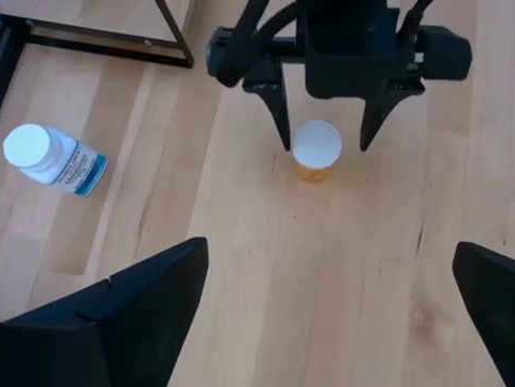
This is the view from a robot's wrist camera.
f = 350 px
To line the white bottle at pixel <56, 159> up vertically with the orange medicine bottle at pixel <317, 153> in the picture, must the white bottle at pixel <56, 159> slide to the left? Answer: no
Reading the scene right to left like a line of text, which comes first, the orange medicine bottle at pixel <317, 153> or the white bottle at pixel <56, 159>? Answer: the orange medicine bottle
